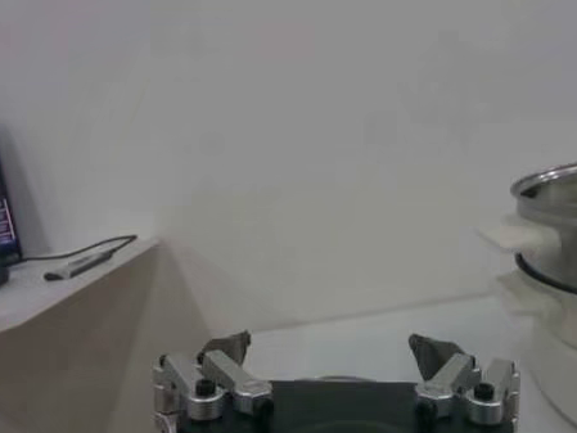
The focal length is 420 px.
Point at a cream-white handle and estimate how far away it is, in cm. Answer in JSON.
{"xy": [515, 235], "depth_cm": 37.1}
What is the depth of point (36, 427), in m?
0.843
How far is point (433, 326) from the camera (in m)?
0.630
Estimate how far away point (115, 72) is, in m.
0.673
